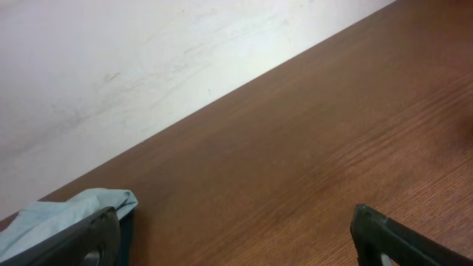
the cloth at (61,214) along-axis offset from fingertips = 127 mm
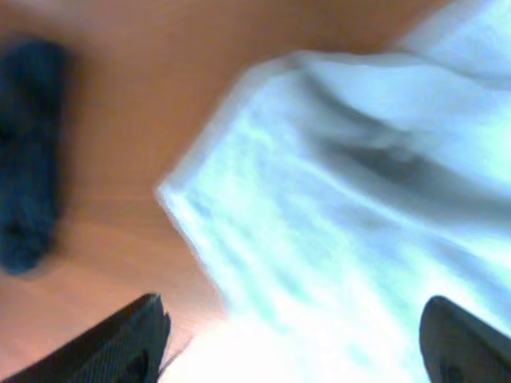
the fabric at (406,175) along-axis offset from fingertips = 84 mm
